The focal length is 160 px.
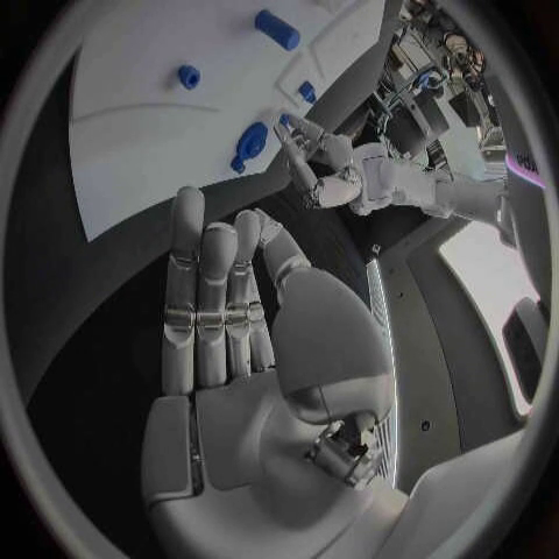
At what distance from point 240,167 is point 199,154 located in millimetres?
85

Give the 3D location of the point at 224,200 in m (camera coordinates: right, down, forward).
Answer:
(-0.127, -0.155, 0.356)

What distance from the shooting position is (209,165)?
0.19m

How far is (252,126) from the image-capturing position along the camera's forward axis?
0.19 m

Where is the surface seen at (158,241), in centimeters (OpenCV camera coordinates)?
(-20.9, -5.4, 23.2)

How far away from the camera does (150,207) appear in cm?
16.4

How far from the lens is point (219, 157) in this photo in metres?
0.20

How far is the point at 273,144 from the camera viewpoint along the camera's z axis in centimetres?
29.4

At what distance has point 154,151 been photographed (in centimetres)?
10.4

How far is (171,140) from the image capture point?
11.2 centimetres

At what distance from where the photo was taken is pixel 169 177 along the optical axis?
5.79 inches

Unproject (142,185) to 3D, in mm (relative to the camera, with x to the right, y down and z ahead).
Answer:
(-142, -80, 120)

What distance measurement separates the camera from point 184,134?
11.9 cm
